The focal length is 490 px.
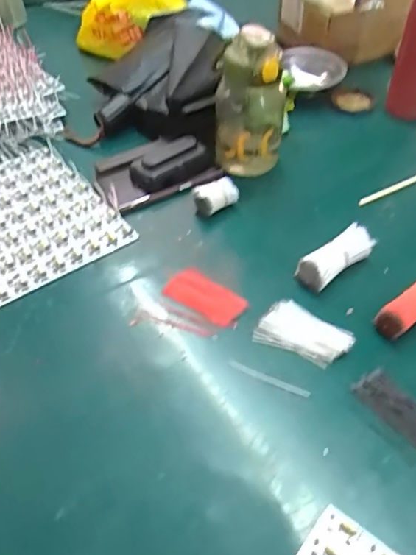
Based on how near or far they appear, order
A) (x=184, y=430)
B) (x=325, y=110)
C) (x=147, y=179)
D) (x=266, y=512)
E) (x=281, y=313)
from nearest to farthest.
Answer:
(x=266, y=512) < (x=184, y=430) < (x=281, y=313) < (x=147, y=179) < (x=325, y=110)

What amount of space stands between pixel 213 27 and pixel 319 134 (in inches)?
8.91

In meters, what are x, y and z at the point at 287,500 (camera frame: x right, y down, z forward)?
(0.064, 0.179, 0.380)

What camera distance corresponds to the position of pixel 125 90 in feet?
2.371

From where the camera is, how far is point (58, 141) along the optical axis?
72.8 cm

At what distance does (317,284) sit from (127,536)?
305 mm

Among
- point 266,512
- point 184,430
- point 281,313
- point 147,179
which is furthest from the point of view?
point 147,179

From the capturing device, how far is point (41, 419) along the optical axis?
43.0 cm

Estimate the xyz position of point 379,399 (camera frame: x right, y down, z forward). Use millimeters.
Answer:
(156, 111, 434)

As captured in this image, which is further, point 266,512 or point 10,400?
point 10,400

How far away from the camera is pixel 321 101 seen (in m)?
0.775

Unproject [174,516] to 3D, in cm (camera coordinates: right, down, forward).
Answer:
(-2.7, 18.8, 37.3)

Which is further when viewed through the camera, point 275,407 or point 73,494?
point 275,407

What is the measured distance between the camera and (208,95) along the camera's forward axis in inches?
26.64

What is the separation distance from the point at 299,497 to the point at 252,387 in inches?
4.13

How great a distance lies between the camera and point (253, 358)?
1.534 feet

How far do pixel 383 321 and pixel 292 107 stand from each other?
1.377 ft

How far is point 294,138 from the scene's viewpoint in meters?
0.719

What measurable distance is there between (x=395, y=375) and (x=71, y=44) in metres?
0.835

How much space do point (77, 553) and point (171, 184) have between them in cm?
43.4

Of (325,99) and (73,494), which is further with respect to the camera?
(325,99)

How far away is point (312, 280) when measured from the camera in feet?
1.713

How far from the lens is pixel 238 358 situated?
1.533ft
